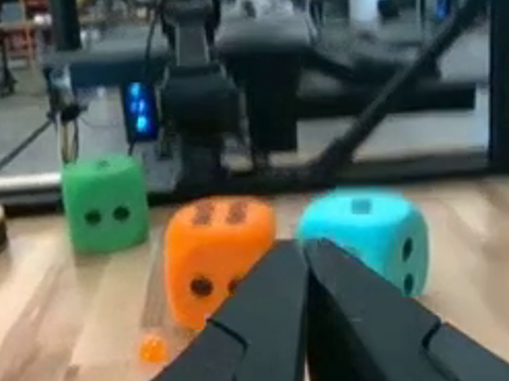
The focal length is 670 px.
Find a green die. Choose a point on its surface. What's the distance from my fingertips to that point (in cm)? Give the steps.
Where the fingertips would meet: pixel (305, 262), depth ≈ 11.0 cm
Green die: pixel (106, 209), depth ≈ 65.7 cm
Ahead = object depth − fingertip depth = 65.7 − 11.0 = 54.7 cm
Right of the fingertips ≈ -14.5 cm
Down from the fingertips ≈ 4.3 cm
Distance = √(ahead² + right² + down²) = √(54.7² + (-14.5)² + 4.3²) = 56.8 cm
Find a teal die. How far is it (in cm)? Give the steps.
Position in the image: (371, 221)
Edge pixels: (315, 199), (427, 256)
Size in pixels = √((427 − 315)² + (256 − 199)²) = 126 px
Physical size ≈ 9.4 cm
Depth = focal length × physical size / size in pixels = 670 × 9.4 / 126 = 50.0 cm
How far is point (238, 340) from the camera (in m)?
0.070
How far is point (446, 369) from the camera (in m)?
0.064
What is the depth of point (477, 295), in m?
0.519
